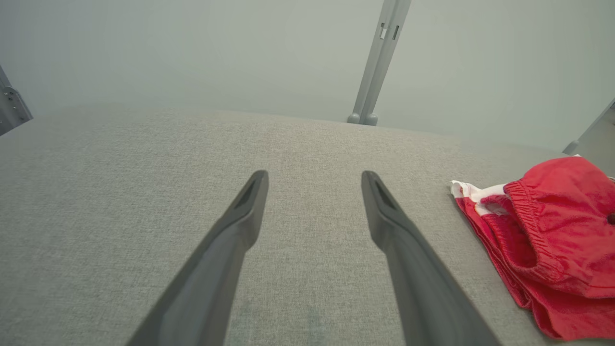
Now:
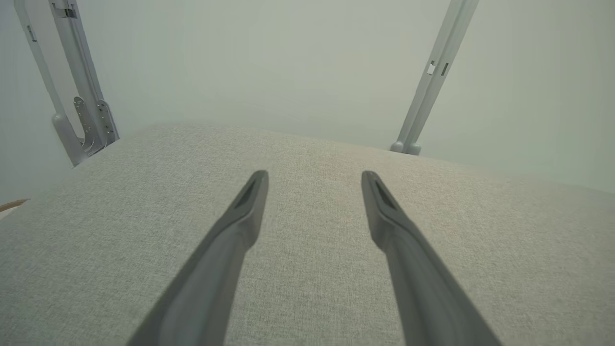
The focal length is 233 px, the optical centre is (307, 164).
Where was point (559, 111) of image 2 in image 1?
[507, 73]
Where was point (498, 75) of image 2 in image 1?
[448, 38]
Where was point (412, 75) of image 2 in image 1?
[363, 39]
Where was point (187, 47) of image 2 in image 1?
[102, 15]
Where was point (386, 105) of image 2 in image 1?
[338, 74]
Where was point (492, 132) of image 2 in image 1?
[445, 98]
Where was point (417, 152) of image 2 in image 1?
[374, 122]
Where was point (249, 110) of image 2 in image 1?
[188, 86]
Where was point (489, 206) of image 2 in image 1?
[437, 172]
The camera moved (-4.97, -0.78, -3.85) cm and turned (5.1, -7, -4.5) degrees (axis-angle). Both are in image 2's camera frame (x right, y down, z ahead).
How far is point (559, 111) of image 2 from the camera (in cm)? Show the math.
Match in image 1: (507, 73)
Lens distortion: too large to triangulate
Estimated depth ≈ 67.7 cm
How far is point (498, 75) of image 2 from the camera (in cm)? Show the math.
Match in image 1: (448, 38)
Lens distortion: small
With the camera's turn undone = (448, 38) rotated by (-5.1, 7, 4.5) degrees = (492, 67)
Parallax in y = 67 - 75 = -8 px, too small to triangulate
Estimated depth ≈ 63.8 cm
